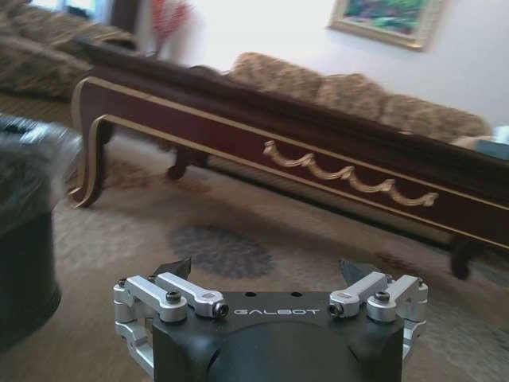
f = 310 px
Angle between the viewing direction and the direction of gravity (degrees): 76
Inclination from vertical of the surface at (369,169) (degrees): 4
